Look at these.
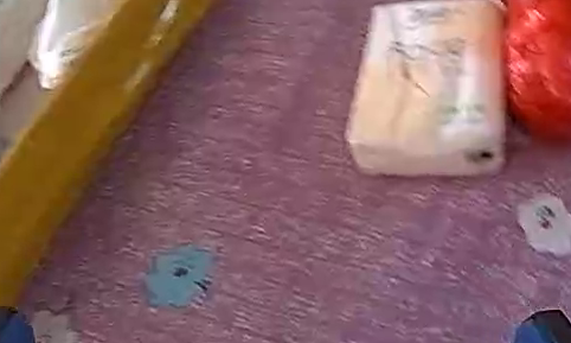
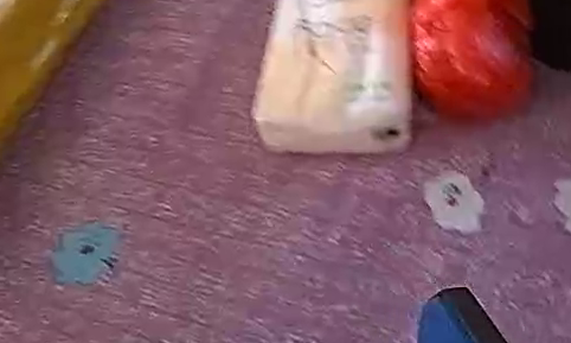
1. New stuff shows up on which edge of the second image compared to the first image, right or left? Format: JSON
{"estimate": "right"}
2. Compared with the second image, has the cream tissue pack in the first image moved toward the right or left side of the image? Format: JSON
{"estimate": "right"}
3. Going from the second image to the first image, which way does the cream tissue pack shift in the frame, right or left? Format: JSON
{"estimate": "right"}
